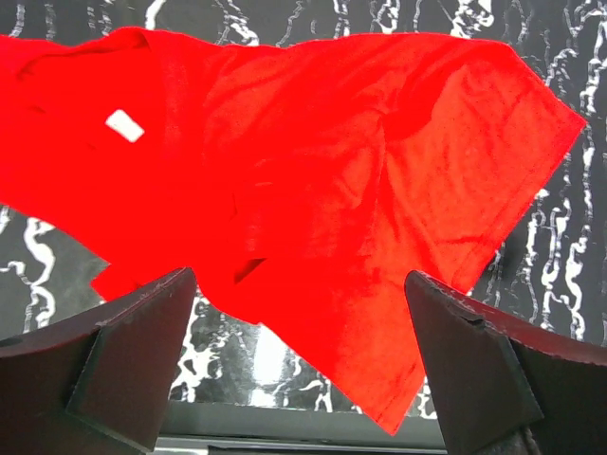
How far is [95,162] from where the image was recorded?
32.2cm

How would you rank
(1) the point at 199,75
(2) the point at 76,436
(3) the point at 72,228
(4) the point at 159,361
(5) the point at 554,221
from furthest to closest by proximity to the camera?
(5) the point at 554,221, (1) the point at 199,75, (3) the point at 72,228, (4) the point at 159,361, (2) the point at 76,436

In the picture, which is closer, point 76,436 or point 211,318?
point 76,436

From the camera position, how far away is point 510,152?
462 mm

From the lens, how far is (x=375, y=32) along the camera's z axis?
424 mm

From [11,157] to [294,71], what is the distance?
0.27 meters

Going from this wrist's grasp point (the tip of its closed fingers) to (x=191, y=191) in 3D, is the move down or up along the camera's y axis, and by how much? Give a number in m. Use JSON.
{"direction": "up", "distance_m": 0.055}

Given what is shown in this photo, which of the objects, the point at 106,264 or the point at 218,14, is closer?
the point at 106,264

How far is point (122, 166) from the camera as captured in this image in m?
0.33

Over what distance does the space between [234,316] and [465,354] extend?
0.28m

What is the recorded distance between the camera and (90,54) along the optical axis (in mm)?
328

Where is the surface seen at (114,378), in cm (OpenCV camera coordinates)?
(-4.6, 3.5, 8.8)

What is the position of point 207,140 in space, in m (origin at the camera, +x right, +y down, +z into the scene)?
(-0.091, -0.084, 0.345)

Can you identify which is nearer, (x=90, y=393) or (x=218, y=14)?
(x=90, y=393)

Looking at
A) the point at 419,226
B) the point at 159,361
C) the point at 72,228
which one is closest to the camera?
the point at 159,361

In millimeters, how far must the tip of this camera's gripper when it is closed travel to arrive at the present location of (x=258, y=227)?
210

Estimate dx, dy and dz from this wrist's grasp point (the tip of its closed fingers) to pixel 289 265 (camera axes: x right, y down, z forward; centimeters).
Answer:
(-1.3, 1.5, 21.4)

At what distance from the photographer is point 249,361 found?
0.36m

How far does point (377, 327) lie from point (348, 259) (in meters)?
0.08

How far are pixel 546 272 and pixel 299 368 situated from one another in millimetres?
339

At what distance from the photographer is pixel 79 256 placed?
32.6 cm

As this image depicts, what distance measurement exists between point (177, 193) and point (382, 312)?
0.24 metres

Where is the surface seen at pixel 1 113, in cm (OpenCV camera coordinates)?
(-26.1, -10.1, 31.5)

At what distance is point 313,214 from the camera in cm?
37.6

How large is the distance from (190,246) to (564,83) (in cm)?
53.3

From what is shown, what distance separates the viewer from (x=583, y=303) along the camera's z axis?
0.48 meters

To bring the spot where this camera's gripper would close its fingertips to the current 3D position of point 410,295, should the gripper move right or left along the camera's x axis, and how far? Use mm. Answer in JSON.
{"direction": "right", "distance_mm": 44}
